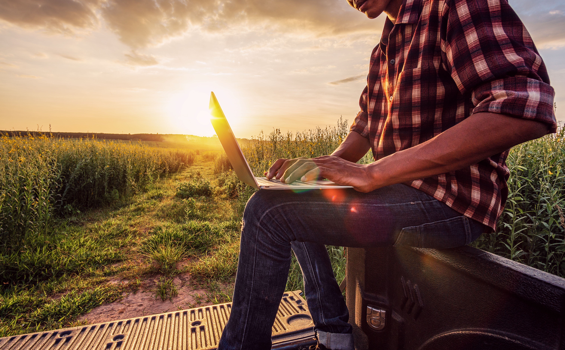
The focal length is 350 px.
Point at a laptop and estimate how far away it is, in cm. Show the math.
Position in the image: (243, 163)
Opposite edges: (210, 120), (352, 187)
Size in the image = √((352 - 210)² + (187 - 120)²) = 157 px
Actual size ≈ 32.0 cm
Depth = focal length · actual size / size in the image = 350 · 32.0 / 157 = 71.3 cm
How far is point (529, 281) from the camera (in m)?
0.510
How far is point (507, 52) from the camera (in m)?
0.606
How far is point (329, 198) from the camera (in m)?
0.687
